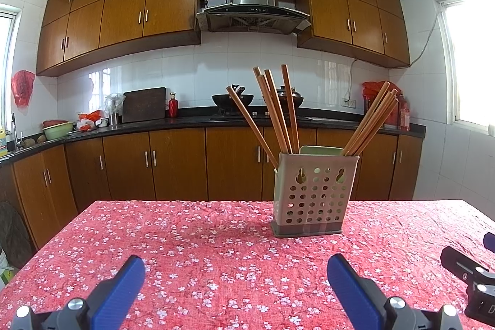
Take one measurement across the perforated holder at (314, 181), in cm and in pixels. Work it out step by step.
Real size ≈ 15.3 cm
Opposite edges: (311, 235), (318, 146)
Apparent size = sqrt((318 - 311)^2 + (235 - 146)^2) = 89 px
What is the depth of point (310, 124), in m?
1.379
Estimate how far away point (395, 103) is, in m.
0.242
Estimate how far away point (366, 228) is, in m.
0.376
